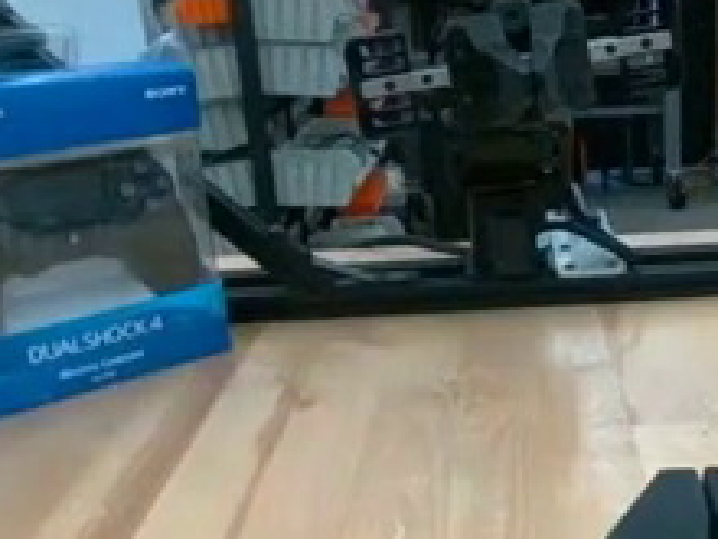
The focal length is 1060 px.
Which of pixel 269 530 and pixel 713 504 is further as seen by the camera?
pixel 269 530

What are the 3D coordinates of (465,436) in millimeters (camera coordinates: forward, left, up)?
(549, -57, -87)

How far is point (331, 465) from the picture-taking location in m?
0.54

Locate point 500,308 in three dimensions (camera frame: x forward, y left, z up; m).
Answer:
(0.742, -0.102, -0.028)

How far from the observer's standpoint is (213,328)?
70.8cm

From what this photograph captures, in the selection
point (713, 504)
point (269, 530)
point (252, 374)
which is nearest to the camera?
point (713, 504)

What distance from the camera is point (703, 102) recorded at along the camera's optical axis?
162.92 inches

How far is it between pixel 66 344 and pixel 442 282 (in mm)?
246

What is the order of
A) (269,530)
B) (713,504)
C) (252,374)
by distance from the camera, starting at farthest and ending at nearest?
(252,374), (269,530), (713,504)

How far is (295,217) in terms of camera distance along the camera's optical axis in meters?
2.90

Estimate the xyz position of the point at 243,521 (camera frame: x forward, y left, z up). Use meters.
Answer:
(0.492, 0.050, -0.114)

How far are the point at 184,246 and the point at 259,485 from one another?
217 millimetres

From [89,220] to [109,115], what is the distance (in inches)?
2.47

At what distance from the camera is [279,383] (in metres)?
0.65

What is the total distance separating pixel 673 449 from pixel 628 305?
0.761 ft

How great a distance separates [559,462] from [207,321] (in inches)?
11.08

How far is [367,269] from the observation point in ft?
2.63

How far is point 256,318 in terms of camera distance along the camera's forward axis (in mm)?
766

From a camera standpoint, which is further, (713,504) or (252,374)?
(252,374)

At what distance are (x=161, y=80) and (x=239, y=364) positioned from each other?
0.582 ft

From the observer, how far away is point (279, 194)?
2.86 metres

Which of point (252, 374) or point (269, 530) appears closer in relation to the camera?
point (269, 530)

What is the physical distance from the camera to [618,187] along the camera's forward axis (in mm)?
4453
